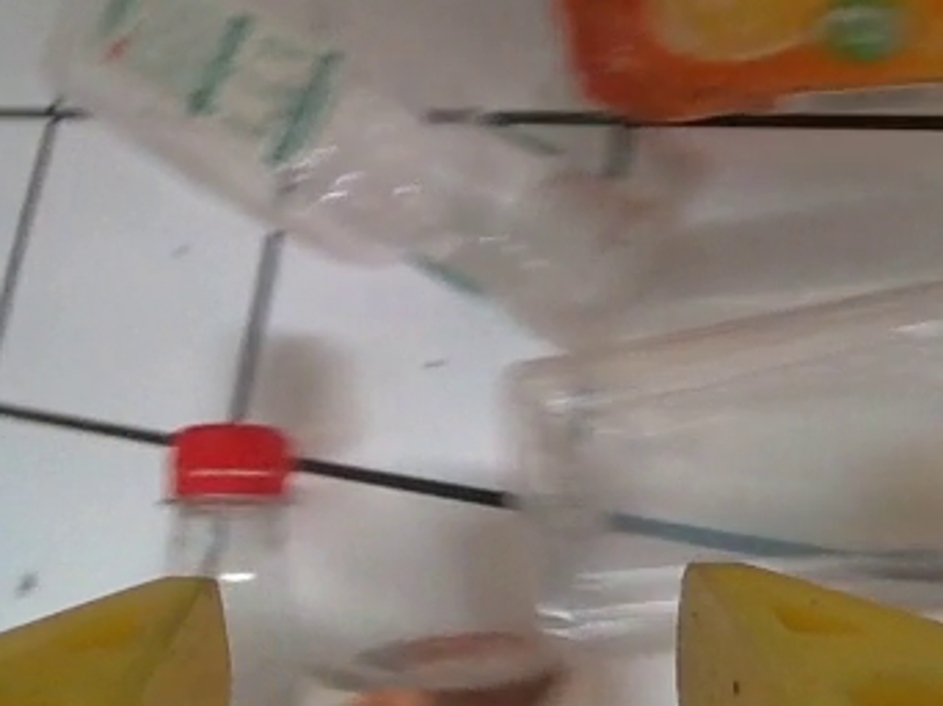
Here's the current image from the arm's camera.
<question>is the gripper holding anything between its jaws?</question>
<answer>no, the jaws are open</answer>
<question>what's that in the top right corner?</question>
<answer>an orange and yellow package</answer>
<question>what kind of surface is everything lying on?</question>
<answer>white tiles with dark grout lines</answer>
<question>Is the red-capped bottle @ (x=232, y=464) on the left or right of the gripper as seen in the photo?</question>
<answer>left</answer>
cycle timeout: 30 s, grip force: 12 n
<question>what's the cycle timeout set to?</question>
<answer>30 s</answer>
